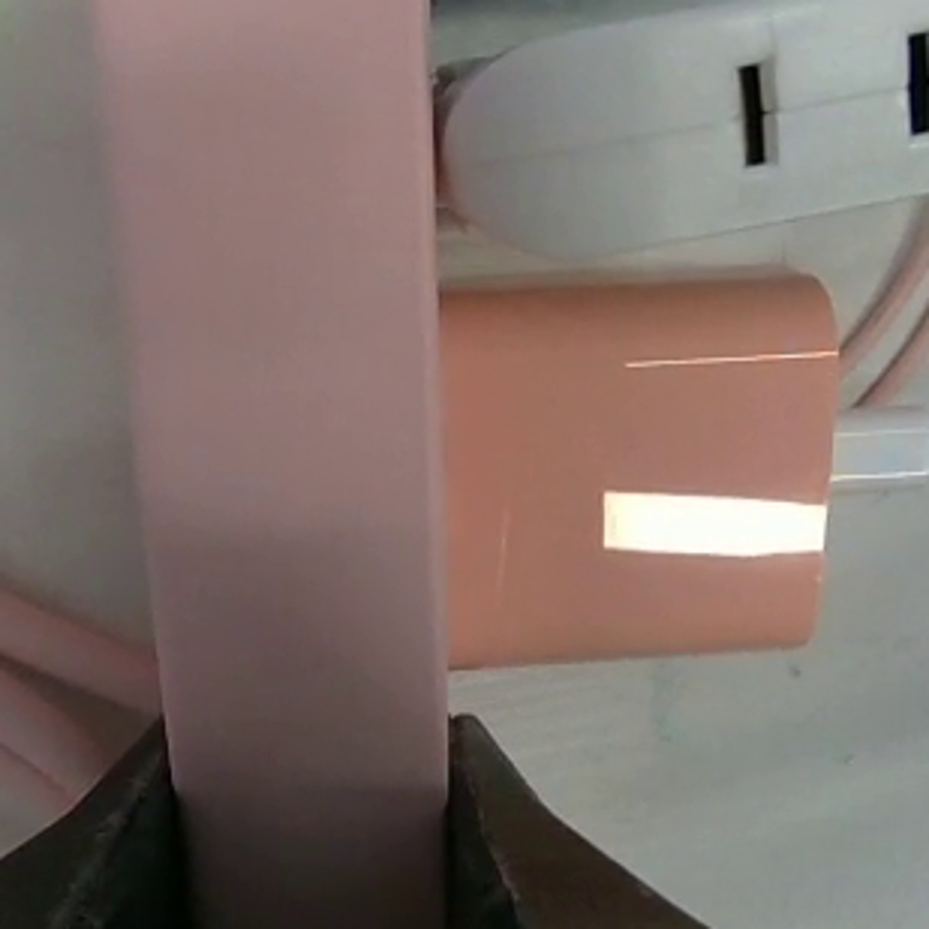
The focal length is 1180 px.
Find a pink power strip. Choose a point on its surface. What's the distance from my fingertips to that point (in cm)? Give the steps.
Where the fingertips would meet: at (330, 729), depth: about 14.8 cm
Pink power strip: at (272, 257), depth: about 9.6 cm
Forward = object depth - fingertip depth = 9.6 - 14.8 = -5.2 cm
Right of the fingertips: about -0.2 cm
Down from the fingertips: about -4.7 cm
Total distance = sqrt(forward^2 + right^2 + down^2) = sqrt((-5.2)^2 + (-0.2)^2 + (-4.7)^2) = 7.0 cm
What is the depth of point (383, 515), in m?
0.103
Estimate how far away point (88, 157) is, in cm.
13.3
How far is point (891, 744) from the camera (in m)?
0.211
